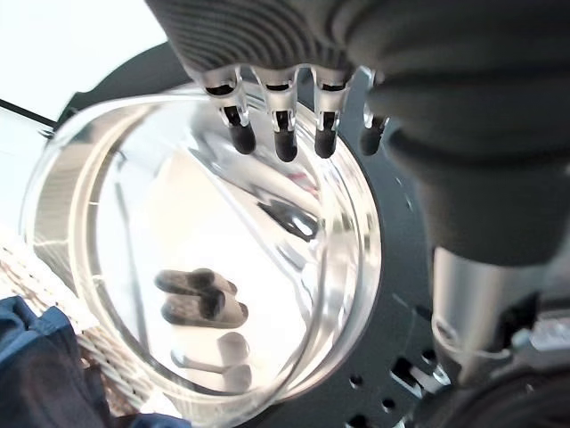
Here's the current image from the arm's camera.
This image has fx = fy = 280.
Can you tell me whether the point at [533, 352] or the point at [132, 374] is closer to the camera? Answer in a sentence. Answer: Between the point at [533, 352] and the point at [132, 374], the one that comes first in depth is the point at [533, 352].
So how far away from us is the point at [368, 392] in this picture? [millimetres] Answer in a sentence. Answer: The distance from the camera to the point at [368, 392] is 224 millimeters.
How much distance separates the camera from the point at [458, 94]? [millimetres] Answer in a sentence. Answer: The distance between the lens and the point at [458, 94] is 47 millimeters.
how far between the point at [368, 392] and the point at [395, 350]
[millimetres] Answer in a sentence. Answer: Measured point to point, the point at [368, 392] and the point at [395, 350] are 41 millimeters apart.
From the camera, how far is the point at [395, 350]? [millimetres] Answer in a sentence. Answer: The image puts the point at [395, 350] at a depth of 220 millimeters.
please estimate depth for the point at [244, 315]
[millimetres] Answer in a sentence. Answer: The range from the camera to the point at [244, 315] is 244 millimeters.
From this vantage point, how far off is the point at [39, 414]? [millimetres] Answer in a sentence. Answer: From the lens, the point at [39, 414] is about 111 millimeters away.
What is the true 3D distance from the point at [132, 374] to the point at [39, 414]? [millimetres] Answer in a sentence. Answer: Measured point to point, the point at [132, 374] and the point at [39, 414] are 72 millimeters apart.
